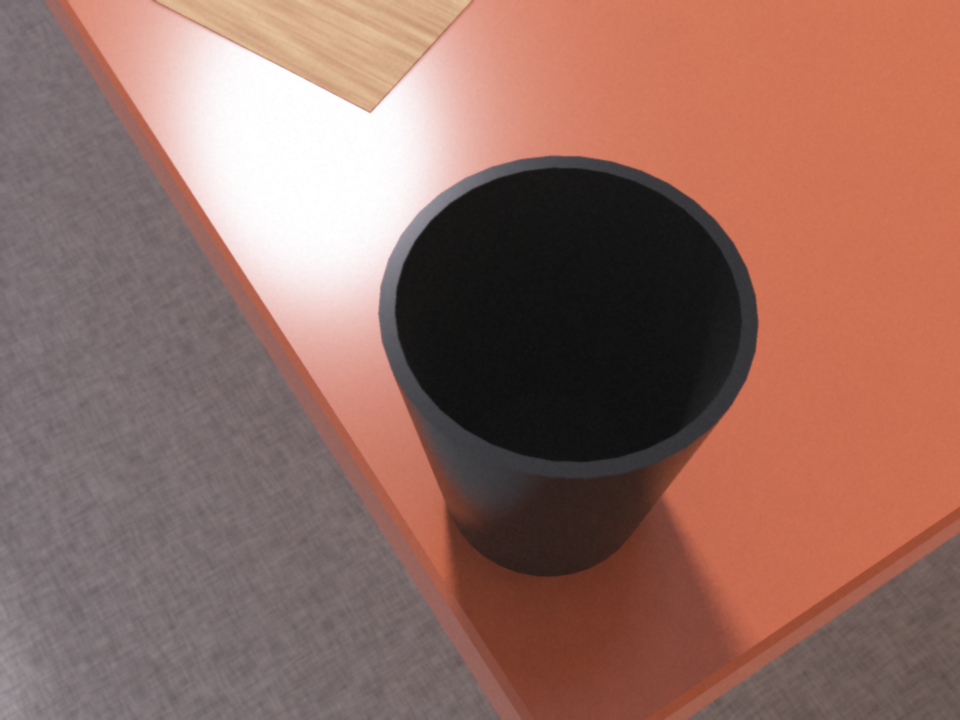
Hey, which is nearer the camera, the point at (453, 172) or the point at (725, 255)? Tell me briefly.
The point at (725, 255), by the look of it.
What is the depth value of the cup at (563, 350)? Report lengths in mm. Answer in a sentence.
It's about 281 mm away.
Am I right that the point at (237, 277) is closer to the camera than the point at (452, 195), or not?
No
